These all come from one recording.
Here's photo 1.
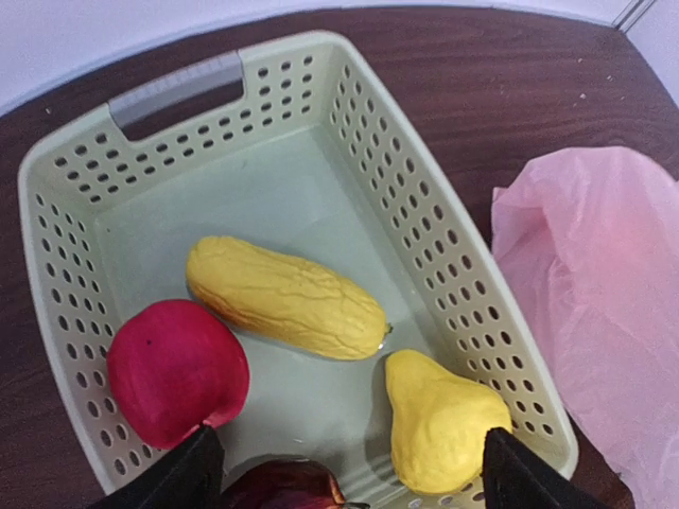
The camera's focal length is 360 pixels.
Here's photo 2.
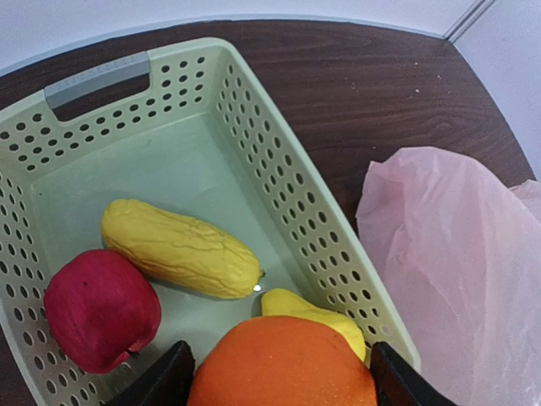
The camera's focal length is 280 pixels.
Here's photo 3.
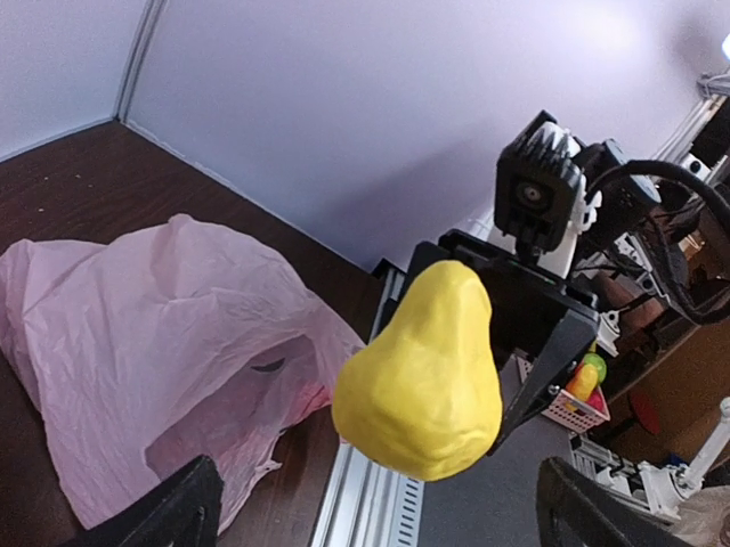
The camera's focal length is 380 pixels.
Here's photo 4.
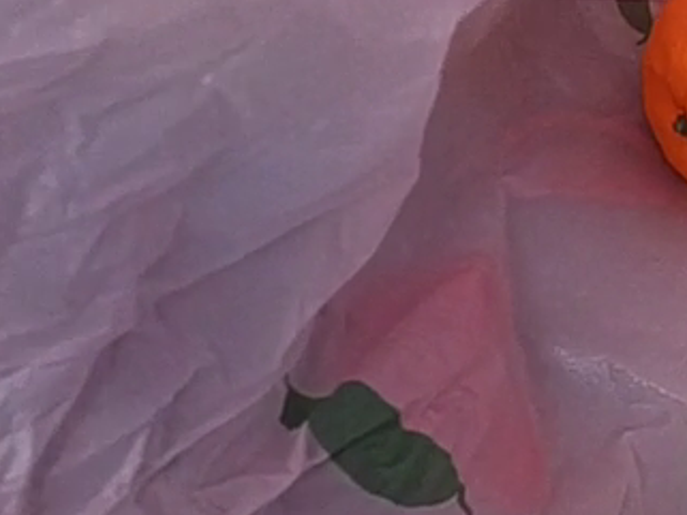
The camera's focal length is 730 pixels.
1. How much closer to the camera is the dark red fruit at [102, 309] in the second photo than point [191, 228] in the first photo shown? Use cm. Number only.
10.1
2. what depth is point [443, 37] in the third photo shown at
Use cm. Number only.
55.4
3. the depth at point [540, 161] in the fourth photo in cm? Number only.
16.7
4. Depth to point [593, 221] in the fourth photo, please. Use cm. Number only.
16.0
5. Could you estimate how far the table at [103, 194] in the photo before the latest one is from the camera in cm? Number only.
50.5
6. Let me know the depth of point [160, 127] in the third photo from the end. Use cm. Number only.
23.9
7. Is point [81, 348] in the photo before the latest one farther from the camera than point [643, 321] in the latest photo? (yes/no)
yes
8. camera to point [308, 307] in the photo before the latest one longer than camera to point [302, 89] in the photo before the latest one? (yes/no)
no
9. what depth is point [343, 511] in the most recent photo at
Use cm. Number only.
13.2
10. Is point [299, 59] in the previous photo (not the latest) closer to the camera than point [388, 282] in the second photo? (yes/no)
no
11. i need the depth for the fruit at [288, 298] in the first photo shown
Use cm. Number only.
18.2
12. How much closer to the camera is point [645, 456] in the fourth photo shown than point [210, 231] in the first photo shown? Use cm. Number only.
9.1
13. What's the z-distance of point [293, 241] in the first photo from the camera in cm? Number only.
23.5
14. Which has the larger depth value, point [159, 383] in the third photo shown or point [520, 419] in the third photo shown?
point [159, 383] in the third photo shown
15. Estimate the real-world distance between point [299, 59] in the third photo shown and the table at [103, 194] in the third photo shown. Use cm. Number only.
41.6
